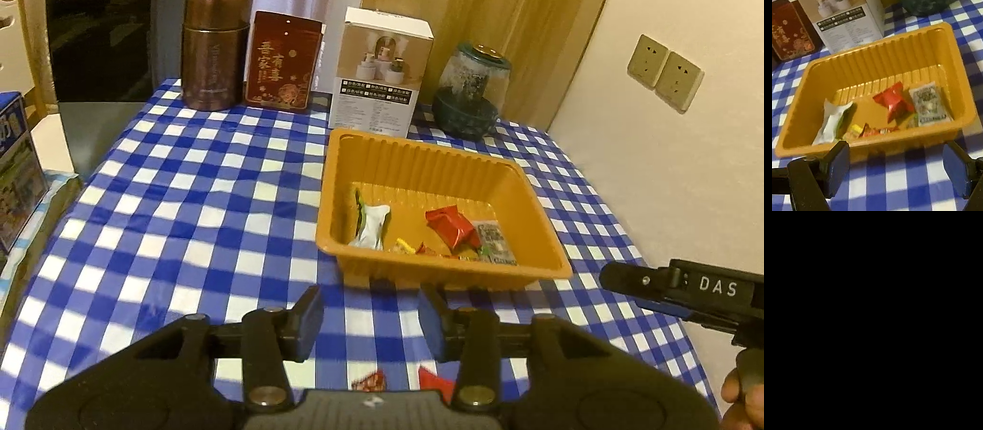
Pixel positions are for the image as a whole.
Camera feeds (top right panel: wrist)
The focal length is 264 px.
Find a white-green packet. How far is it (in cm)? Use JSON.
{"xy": [832, 121], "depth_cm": 40.4}
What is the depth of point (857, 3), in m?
0.516
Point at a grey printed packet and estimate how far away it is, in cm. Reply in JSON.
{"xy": [930, 103], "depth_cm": 36.3}
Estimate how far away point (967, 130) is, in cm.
33.8
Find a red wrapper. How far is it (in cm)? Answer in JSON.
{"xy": [895, 101], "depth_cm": 37.6}
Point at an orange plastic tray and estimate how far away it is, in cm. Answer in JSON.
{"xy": [963, 84], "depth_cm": 31.5}
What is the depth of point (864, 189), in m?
0.323
